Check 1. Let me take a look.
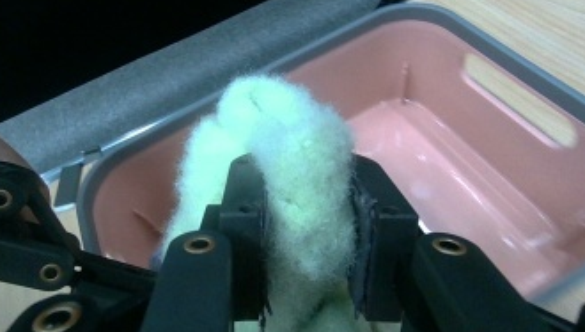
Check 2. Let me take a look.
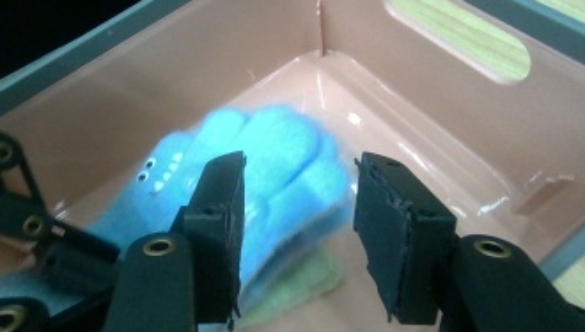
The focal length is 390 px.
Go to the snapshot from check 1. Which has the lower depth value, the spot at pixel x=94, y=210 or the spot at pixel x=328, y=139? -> The spot at pixel x=328, y=139 is nearer.
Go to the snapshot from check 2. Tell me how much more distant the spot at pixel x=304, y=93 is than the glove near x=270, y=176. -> About 10.7 centimeters.
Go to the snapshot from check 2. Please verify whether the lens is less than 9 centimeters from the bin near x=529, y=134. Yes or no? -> no
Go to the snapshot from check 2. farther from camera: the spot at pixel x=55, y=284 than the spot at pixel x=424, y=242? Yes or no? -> yes
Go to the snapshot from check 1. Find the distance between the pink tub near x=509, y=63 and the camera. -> Close to 23.3 centimeters.
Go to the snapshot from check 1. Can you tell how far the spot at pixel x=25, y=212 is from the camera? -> Maybe 9.6 centimeters.
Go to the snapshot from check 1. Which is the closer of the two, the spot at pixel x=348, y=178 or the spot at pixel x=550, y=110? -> Going with the spot at pixel x=348, y=178.
